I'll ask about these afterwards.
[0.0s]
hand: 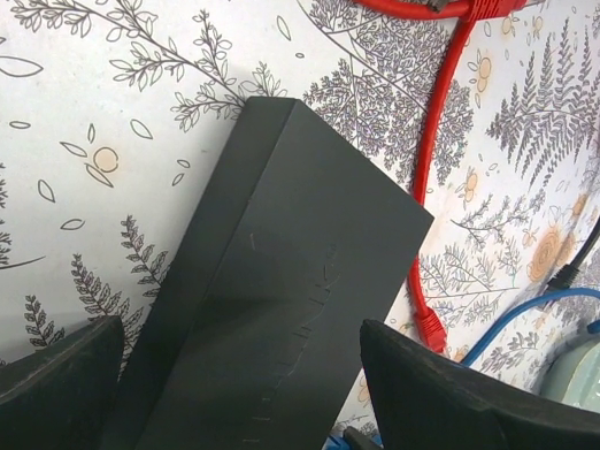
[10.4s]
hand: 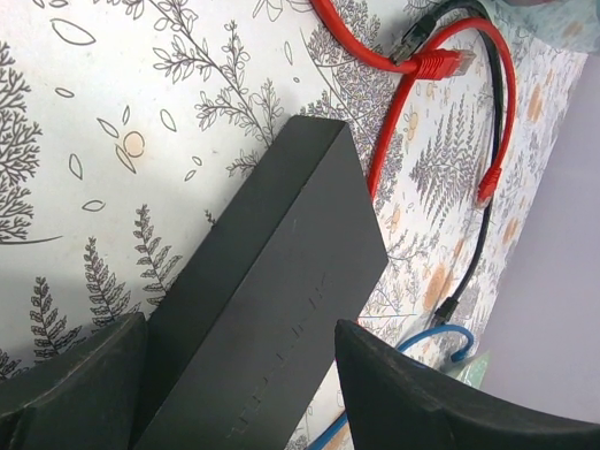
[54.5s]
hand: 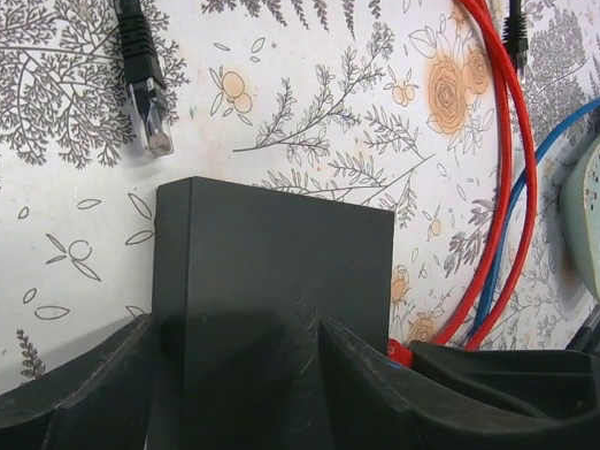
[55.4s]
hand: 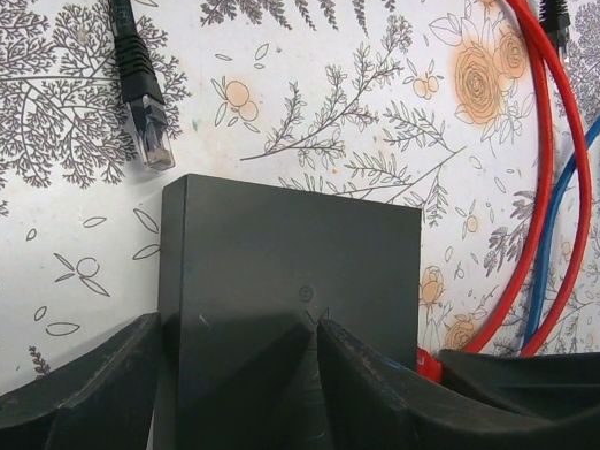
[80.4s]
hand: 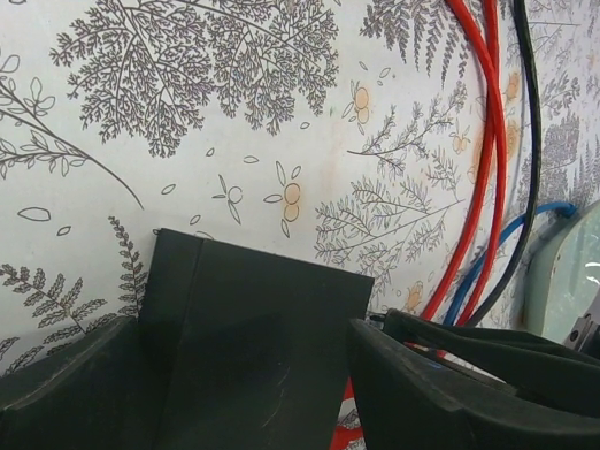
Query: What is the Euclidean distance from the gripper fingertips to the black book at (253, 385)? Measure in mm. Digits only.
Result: 25
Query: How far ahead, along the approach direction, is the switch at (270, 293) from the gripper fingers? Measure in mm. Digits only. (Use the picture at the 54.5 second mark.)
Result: 10
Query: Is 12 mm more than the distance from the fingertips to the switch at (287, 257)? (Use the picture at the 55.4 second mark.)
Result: no
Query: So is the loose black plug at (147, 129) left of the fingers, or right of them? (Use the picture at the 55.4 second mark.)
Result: left
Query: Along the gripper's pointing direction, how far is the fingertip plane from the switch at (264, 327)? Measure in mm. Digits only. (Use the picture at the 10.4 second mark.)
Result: 10
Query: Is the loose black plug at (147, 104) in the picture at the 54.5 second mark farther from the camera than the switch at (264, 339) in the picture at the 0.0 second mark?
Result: no
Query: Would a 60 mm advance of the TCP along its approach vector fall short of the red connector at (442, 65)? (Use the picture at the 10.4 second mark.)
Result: yes
